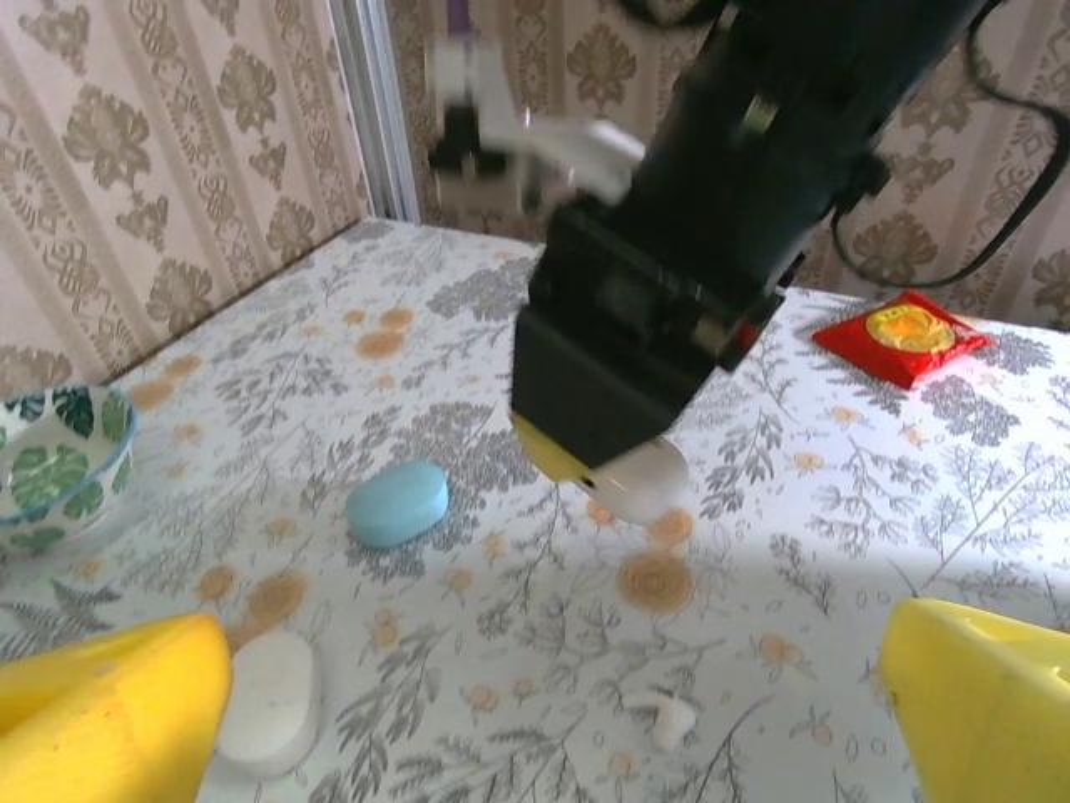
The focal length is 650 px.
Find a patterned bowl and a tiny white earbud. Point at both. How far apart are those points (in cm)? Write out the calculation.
Patterned bowl: at (64, 435), depth ≈ 42.1 cm
Tiny white earbud: at (677, 718), depth ≈ 27.7 cm
Offset in the image plane ≈ 38.7 cm
Depth offset = 42.1 − 27.7 = 14.4 cm
Distance = √(offset in the image plane² + depth offset²) = √(38.7² + 14.4²) = 41.3 cm
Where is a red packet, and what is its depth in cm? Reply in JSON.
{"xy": [905, 338], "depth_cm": 47.6}
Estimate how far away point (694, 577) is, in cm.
34.7
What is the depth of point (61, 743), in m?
0.062
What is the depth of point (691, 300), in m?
0.171
